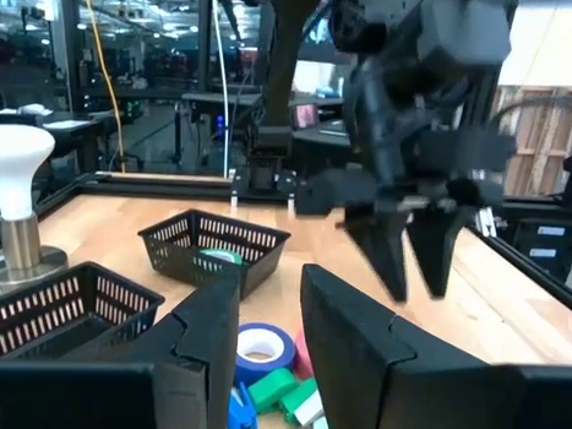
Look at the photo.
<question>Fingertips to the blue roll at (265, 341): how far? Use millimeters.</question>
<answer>261</answer>
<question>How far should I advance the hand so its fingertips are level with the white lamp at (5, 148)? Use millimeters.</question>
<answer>302</answer>
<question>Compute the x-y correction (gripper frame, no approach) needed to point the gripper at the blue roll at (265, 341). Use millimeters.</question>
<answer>right by 19 / down by 172</answer>
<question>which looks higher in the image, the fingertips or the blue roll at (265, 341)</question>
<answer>the fingertips</answer>
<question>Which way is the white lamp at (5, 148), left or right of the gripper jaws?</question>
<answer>left</answer>
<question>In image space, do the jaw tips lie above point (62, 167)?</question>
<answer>no</answer>
